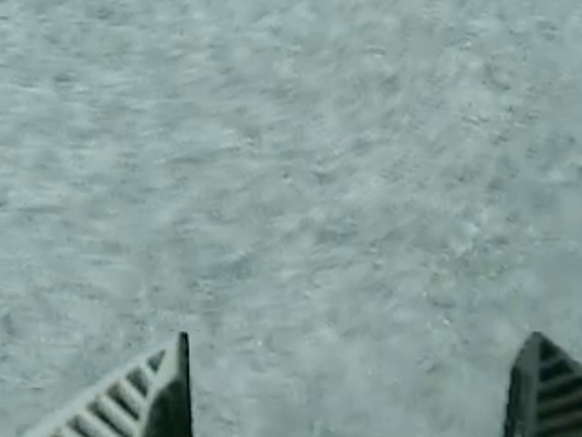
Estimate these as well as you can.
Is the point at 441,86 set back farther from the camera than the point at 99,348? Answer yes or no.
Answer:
Yes.
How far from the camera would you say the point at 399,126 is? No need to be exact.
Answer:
Approximately 10 in.
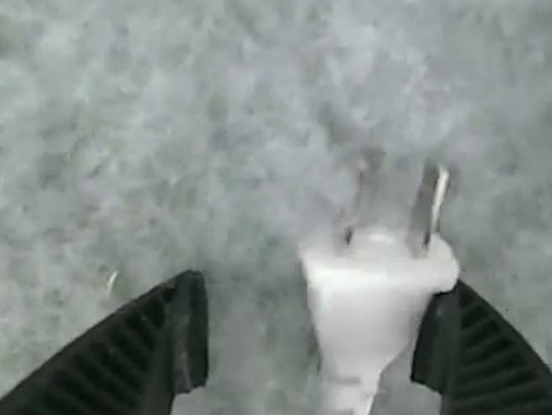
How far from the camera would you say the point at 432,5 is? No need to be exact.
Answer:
Approximately 4 in.
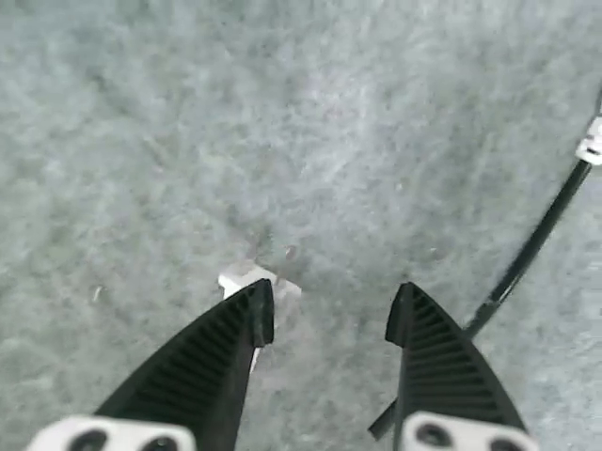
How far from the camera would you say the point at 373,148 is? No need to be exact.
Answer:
Approximately 5 in.
